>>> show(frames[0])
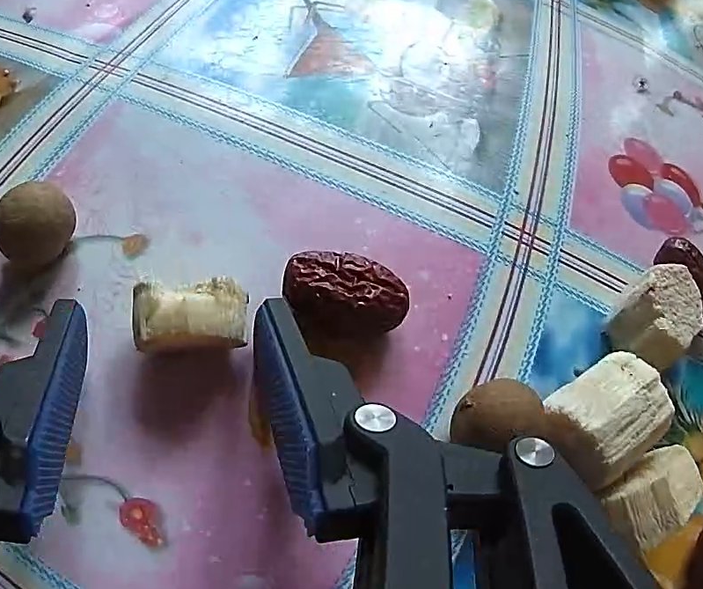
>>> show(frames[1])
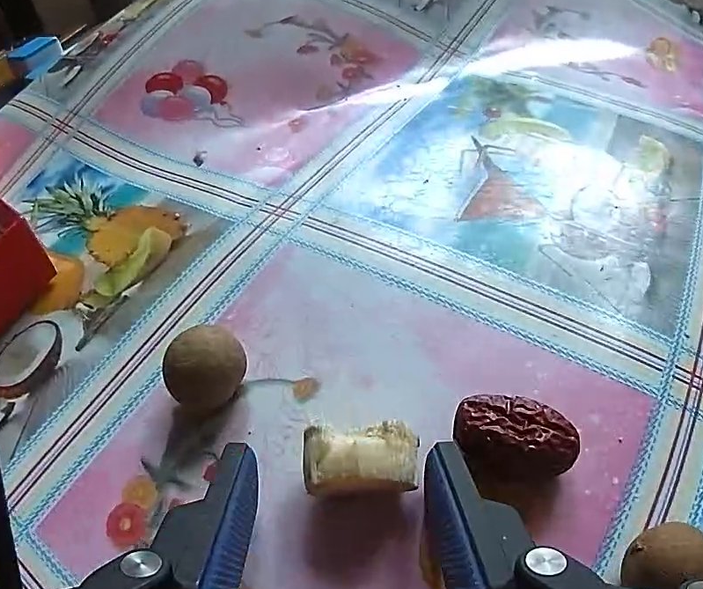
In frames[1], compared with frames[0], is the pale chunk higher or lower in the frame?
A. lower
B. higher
A
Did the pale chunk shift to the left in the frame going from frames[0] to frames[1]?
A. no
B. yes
A
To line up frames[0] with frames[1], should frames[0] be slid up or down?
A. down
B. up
A
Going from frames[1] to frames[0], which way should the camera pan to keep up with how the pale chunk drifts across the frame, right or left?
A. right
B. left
B
